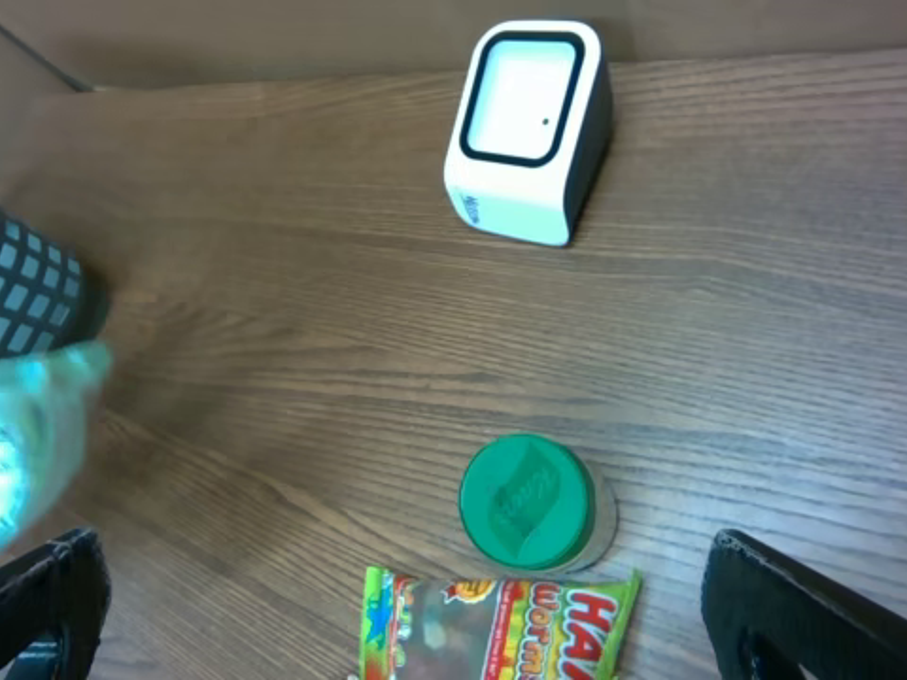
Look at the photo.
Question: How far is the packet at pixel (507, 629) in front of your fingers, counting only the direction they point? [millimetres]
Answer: About 156mm

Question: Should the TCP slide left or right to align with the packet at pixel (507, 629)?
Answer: Right

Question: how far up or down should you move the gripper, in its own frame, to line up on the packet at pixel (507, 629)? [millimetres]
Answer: 201mm down

